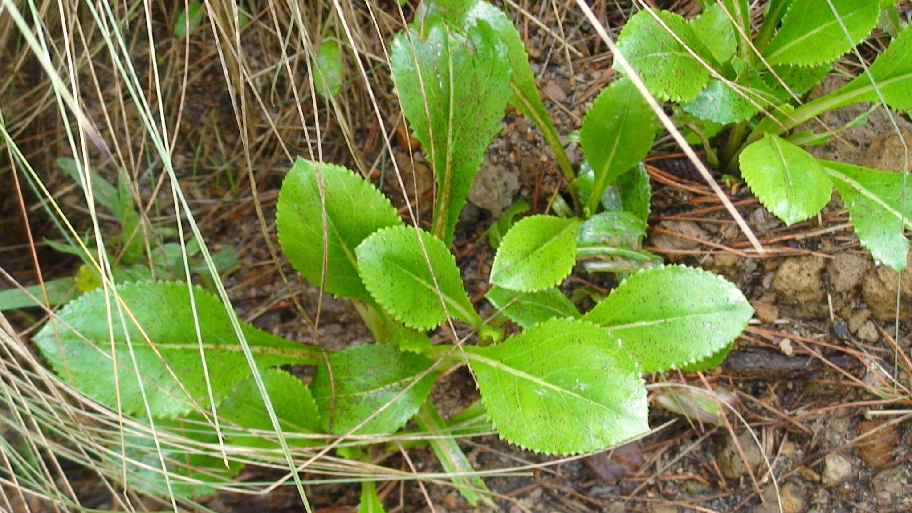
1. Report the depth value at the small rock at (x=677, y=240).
It's about 37.7 centimeters away.
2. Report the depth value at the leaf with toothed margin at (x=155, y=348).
It's about 32.8 centimeters away.
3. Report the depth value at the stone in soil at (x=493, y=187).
It's about 39.7 centimeters away.
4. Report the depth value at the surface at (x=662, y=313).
It's about 34.2 centimeters away.
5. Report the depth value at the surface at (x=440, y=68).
It's about 35.3 centimeters away.
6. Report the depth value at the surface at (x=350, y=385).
It's about 37.0 centimeters away.
